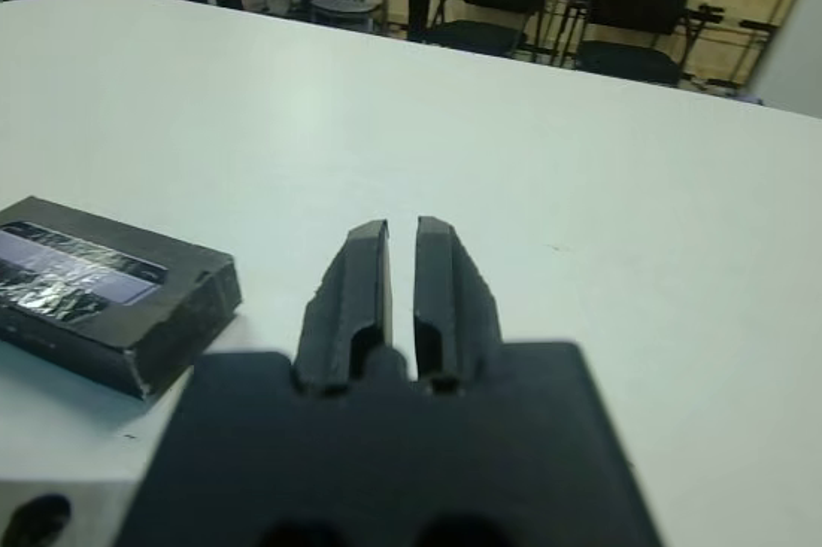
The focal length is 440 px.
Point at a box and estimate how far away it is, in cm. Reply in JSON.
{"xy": [118, 303], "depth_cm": 15.4}
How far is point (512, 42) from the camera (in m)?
2.296
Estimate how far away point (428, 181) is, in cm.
30.3
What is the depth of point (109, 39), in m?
0.521
